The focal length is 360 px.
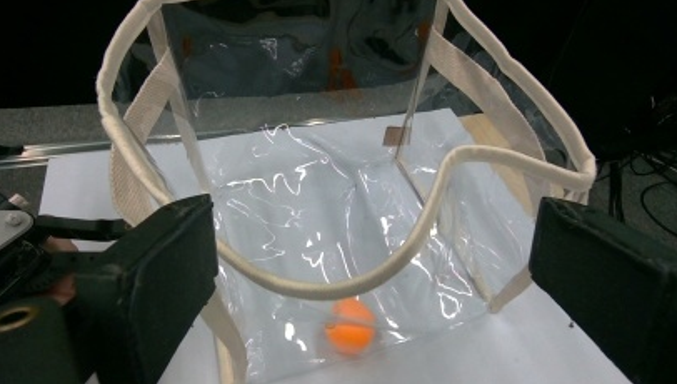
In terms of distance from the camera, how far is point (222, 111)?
374 mm

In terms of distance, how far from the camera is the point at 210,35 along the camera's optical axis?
0.28m

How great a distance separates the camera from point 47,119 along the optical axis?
1315 millimetres

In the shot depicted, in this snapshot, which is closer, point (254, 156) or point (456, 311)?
point (456, 311)

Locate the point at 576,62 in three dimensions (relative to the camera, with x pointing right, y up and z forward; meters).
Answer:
(0.832, 0.452, 1.246)

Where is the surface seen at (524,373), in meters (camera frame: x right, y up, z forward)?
(0.157, -0.153, 0.302)

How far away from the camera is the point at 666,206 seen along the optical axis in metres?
1.32

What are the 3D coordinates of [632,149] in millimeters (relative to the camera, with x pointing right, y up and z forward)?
(1190, 172, 1438)

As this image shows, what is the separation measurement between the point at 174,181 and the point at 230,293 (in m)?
0.15

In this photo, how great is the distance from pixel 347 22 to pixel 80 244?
0.29 meters

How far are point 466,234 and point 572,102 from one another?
50.98 inches

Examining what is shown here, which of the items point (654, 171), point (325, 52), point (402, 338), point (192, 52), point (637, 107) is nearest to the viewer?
point (192, 52)

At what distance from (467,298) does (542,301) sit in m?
0.07

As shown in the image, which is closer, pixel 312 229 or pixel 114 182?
pixel 114 182

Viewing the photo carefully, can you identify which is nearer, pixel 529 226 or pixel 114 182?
pixel 114 182

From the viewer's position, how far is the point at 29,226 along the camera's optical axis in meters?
0.21

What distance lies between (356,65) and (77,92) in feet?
2.94

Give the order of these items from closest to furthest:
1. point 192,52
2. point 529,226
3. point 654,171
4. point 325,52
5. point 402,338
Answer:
point 192,52 → point 402,338 → point 325,52 → point 529,226 → point 654,171

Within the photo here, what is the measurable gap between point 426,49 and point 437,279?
21.3 centimetres

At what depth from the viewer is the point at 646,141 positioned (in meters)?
1.43

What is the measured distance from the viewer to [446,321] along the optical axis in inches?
12.77

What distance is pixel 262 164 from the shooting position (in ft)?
1.34

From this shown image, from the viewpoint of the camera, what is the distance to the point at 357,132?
0.46 metres
